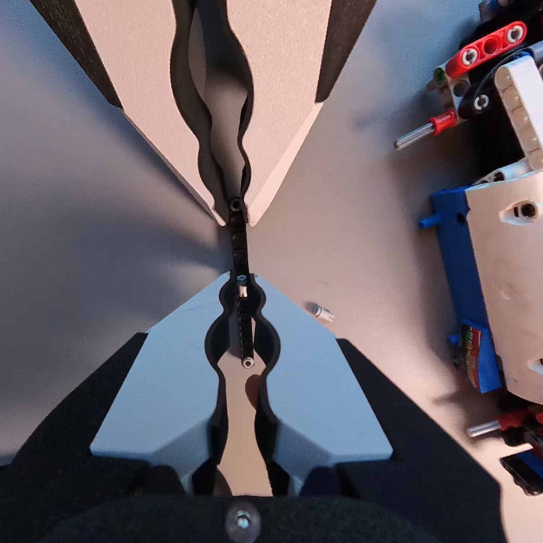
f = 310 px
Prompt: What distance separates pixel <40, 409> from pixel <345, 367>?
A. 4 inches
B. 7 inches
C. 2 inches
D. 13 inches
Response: B

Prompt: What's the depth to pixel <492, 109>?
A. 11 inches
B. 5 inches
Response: B

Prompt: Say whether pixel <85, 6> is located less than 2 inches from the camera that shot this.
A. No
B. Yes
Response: A

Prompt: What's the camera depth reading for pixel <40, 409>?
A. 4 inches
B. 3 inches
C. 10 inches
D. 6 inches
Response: D

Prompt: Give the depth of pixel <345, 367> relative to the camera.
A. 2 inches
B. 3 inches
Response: B

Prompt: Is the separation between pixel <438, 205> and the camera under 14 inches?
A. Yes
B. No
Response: A

